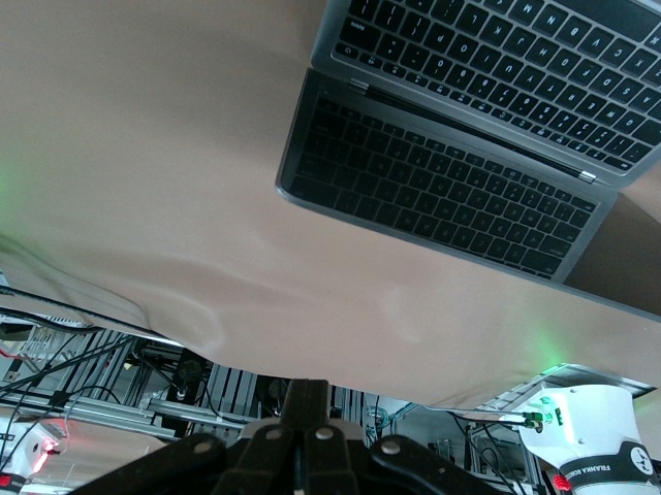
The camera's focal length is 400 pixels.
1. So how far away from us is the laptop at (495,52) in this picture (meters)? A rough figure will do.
0.28 meters
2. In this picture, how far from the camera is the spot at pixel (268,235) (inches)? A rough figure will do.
18 inches
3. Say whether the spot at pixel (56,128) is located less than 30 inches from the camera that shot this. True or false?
true
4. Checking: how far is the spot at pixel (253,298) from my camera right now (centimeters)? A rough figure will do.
54 centimeters
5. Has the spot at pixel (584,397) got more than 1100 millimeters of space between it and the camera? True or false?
false
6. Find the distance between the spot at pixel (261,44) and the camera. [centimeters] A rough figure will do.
29 centimeters
